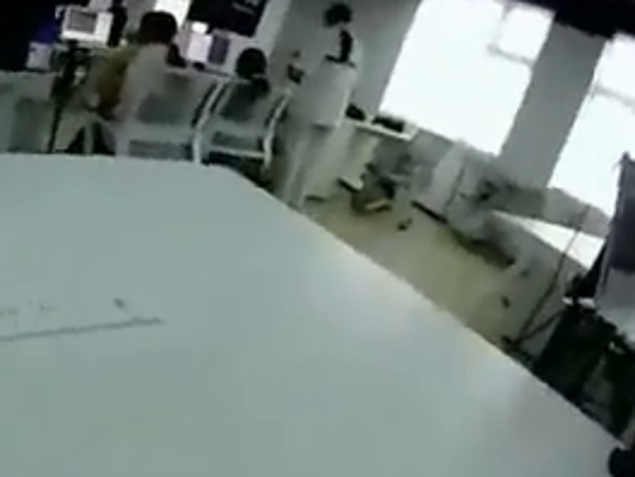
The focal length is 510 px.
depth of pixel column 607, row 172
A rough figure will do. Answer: 4.2 meters
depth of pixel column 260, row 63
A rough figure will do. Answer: 2.9 meters
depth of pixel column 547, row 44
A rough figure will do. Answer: 4.6 meters
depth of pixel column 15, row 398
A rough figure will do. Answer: 0.3 meters
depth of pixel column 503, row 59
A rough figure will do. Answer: 4.9 meters
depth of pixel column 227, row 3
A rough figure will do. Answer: 3.4 meters
